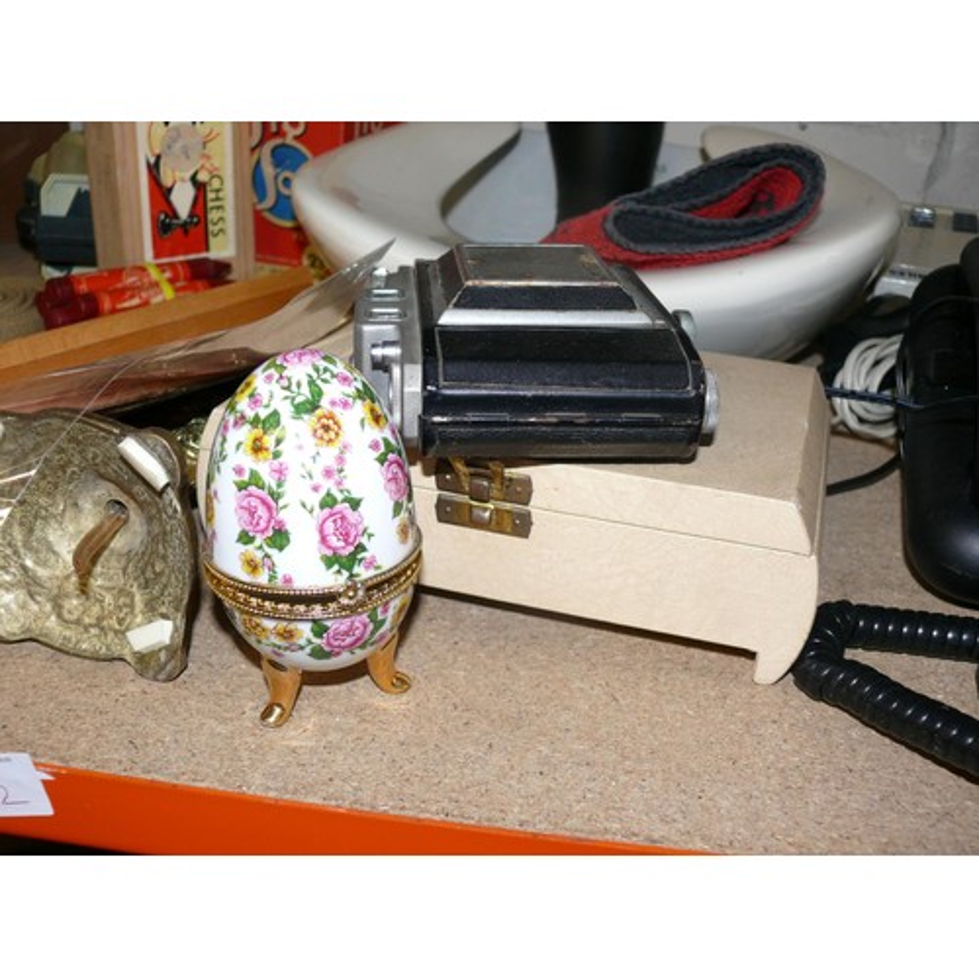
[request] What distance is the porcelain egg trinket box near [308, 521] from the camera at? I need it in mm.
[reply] about 577 mm
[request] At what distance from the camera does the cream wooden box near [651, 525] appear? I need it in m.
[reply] about 0.638 m
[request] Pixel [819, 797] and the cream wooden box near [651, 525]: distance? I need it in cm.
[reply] about 11.3 cm
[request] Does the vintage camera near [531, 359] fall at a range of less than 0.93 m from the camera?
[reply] yes
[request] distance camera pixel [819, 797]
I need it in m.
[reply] about 0.616 m
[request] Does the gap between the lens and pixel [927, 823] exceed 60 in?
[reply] no
